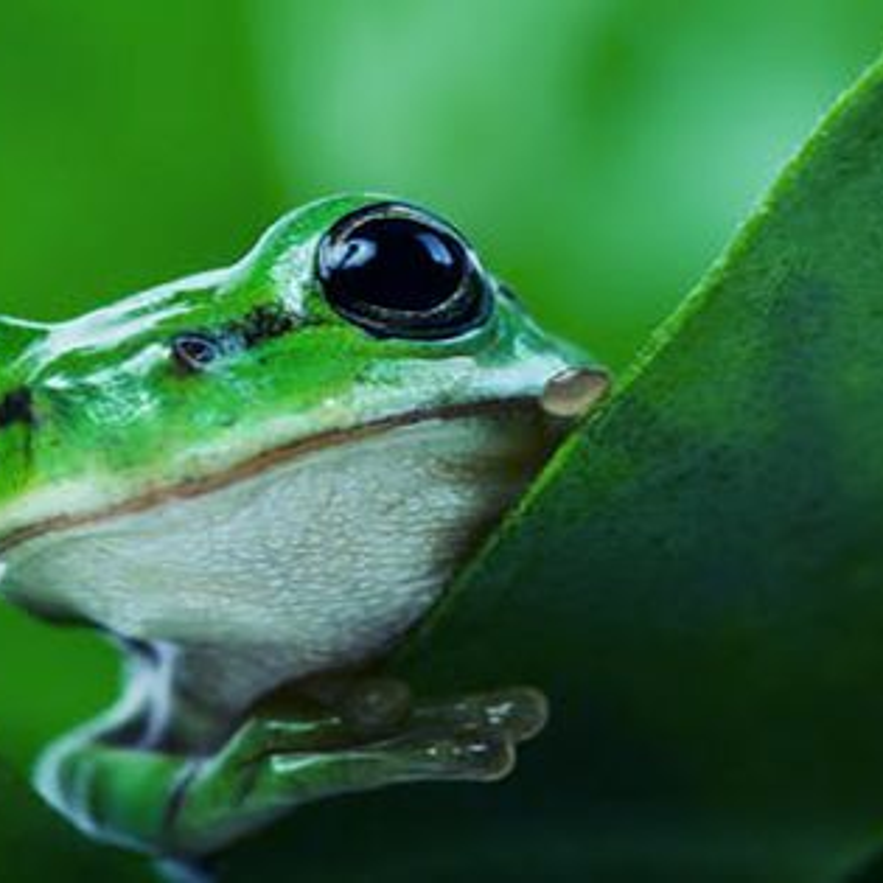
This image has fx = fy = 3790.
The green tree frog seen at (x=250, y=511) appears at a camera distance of 9.9 centimetres.
